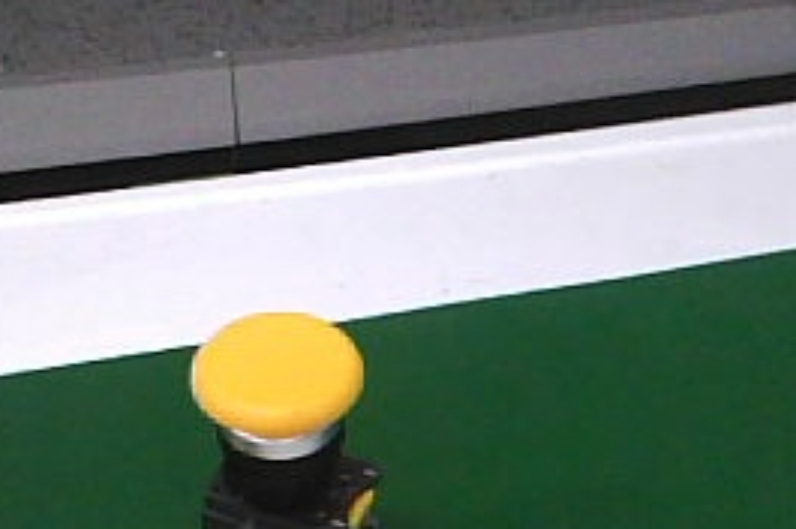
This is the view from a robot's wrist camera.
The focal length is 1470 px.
Input: If I add a logo on one half, which half makes it overlap the yellow button at (274, 374), left or right?
Output: left
Input: Looking at this photo directly, which side of the picture is the yellow button at (274, 374) on, right or left?
Output: left
